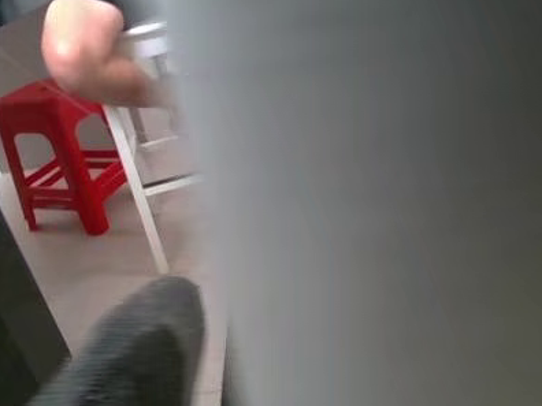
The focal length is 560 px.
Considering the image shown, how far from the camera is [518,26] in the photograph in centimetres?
4.4

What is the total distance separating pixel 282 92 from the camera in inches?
1.94

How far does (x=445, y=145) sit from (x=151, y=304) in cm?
5.1

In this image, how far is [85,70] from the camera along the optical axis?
922 mm

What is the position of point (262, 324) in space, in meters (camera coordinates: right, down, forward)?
(-0.001, 0.013, 0.058)

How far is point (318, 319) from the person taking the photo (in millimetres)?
54

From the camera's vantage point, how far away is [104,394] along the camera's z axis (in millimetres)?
66

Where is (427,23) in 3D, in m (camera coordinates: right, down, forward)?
(0.013, -0.015, 0.045)

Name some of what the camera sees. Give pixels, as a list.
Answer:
- red stool (67, 167)

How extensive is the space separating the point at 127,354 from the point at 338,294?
32 mm

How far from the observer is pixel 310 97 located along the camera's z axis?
4.9cm

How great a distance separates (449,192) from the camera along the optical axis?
0.157 feet

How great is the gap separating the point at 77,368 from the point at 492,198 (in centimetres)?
5.3

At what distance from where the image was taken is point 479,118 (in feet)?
0.153

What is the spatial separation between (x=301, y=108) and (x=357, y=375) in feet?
0.089
